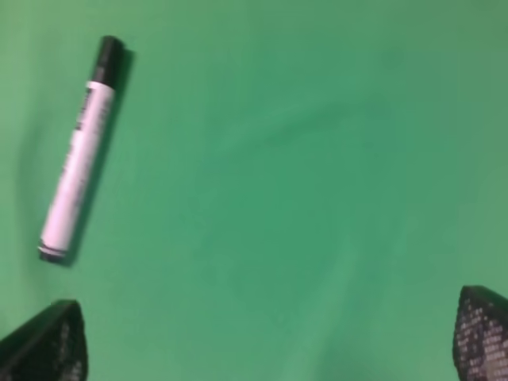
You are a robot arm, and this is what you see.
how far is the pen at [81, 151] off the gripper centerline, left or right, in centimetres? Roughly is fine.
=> 11 cm to the left
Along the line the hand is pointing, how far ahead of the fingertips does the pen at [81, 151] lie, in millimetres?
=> 188 mm
